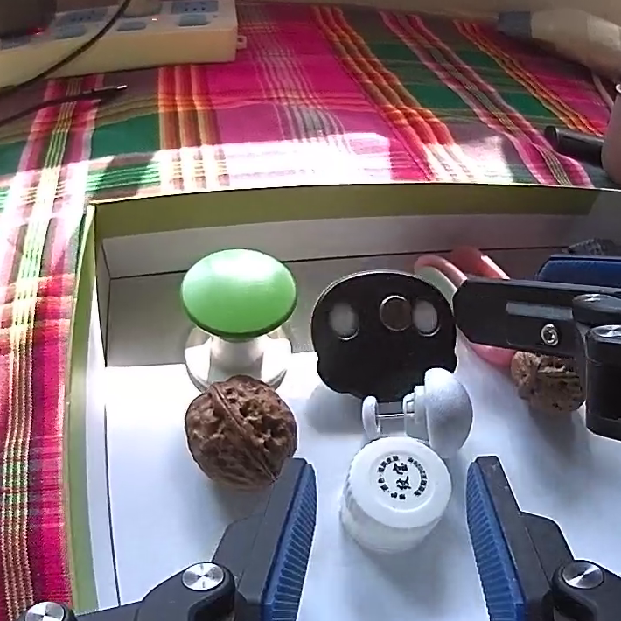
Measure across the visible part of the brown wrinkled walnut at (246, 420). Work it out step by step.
Physical span ≈ 2.8 cm
Endpoints: (209, 478), (269, 387)
Span in pixels = √((269 - 209)² + (478 - 387)²) = 109 px
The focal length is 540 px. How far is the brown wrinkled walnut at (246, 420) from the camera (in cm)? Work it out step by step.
Depth = focal length × physical span / span in pixels = 540 × 2.8 / 109 = 13.9 cm
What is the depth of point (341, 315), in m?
0.16
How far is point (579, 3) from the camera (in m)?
0.48
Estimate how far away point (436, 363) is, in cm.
16.6
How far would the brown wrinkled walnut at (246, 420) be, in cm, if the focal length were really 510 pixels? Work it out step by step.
Depth = focal length × physical span / span in pixels = 510 × 2.8 / 109 = 13.1 cm
